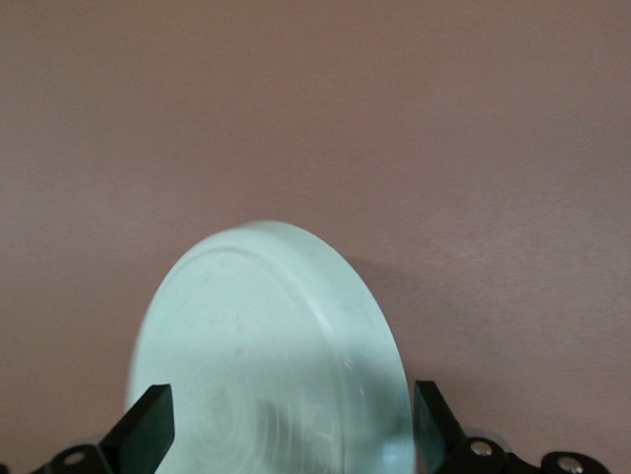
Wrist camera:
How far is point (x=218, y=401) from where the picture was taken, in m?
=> 0.173 m
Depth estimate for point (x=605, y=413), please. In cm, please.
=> 18.6 cm
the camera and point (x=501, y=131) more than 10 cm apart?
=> Yes
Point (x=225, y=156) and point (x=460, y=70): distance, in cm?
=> 15.9 cm
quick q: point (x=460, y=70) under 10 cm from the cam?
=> No
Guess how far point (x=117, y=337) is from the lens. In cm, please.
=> 27.4 cm
